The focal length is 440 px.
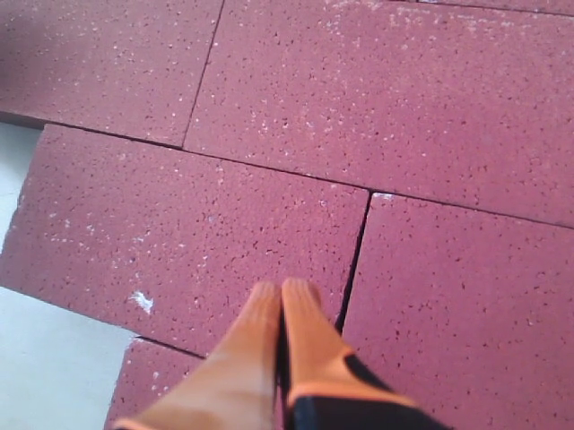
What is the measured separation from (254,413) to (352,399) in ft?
0.050

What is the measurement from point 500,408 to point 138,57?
31.2cm

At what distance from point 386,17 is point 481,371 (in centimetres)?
21.1

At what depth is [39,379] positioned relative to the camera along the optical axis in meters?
0.336

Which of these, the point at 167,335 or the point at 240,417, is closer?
the point at 240,417

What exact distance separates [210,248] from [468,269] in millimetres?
151

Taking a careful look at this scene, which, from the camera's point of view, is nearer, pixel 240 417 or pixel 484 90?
pixel 240 417

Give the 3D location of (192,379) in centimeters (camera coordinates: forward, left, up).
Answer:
(7.1, 1.5, -2.9)

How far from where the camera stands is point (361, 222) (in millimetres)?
257

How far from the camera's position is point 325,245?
0.852ft

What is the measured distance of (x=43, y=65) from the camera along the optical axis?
34.0 cm

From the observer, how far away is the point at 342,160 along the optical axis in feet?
0.876

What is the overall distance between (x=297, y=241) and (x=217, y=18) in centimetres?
16.7

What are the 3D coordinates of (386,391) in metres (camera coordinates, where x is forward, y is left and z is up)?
(0.069, -0.016, -0.031)

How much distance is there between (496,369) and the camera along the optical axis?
0.226m

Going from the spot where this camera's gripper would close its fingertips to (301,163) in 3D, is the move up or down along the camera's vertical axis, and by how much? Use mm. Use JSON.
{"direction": "up", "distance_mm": 52}

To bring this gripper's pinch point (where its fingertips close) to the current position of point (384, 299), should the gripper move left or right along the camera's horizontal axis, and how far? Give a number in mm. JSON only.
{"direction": "right", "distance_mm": 55}

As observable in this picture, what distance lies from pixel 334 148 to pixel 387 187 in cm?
4.1

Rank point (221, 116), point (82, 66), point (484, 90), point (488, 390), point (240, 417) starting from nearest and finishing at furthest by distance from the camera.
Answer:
point (240, 417)
point (488, 390)
point (484, 90)
point (221, 116)
point (82, 66)

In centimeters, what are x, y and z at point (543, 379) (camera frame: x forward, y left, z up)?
(22.0, -12.7, -9.1)

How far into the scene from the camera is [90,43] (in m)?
0.334

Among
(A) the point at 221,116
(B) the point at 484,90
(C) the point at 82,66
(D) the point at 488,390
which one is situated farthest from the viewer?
(C) the point at 82,66

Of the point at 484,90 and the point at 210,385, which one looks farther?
the point at 484,90

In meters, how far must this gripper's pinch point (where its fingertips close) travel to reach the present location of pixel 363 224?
0.144

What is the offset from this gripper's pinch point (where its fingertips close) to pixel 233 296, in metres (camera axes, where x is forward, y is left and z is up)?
(0.148, 0.031, -0.029)

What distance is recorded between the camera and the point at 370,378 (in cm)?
7.3

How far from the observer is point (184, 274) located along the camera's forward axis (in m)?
0.279
